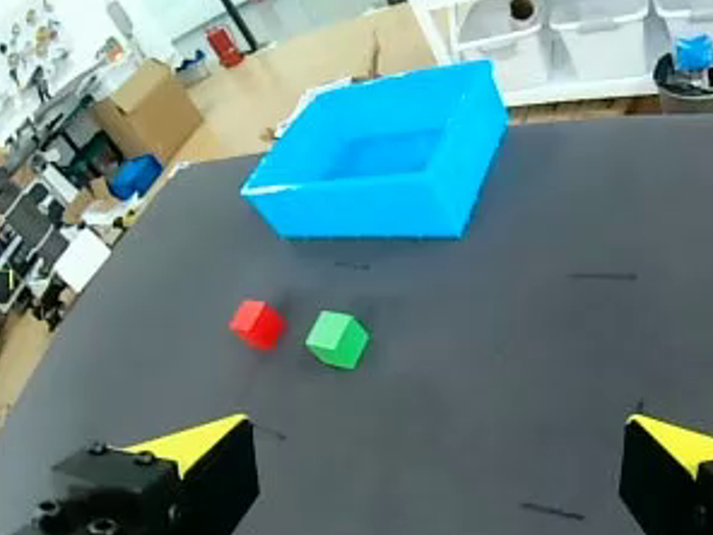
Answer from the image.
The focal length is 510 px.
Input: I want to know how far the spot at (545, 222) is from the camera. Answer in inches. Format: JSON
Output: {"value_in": 14.6}
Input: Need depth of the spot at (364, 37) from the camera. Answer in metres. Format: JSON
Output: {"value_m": 3.004}
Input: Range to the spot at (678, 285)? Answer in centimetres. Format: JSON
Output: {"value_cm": 27.6}
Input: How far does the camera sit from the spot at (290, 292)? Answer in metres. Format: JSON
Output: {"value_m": 0.477}
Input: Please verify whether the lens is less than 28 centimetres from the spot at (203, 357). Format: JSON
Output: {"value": false}
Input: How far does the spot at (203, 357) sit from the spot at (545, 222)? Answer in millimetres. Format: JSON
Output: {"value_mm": 338}
